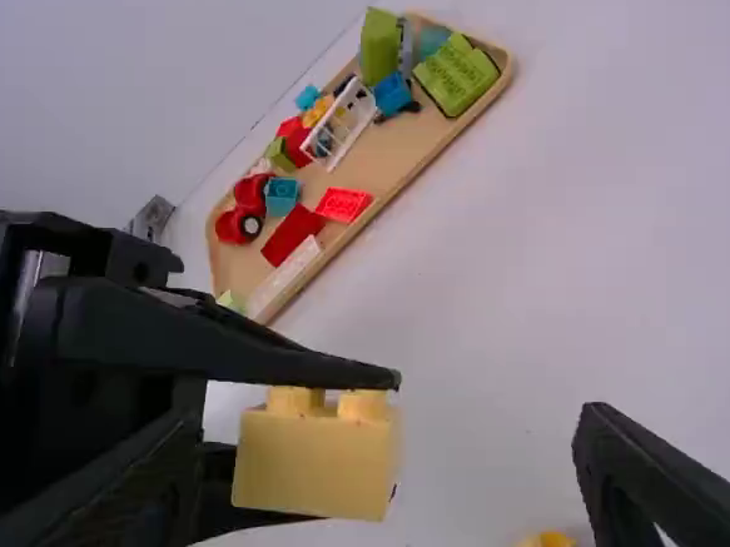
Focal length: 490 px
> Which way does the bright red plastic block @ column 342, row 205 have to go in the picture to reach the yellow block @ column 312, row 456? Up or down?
down
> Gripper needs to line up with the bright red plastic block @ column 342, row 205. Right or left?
left
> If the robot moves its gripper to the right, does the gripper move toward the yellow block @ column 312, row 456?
no
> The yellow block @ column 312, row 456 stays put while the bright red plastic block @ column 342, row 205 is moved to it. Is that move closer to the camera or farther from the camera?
closer
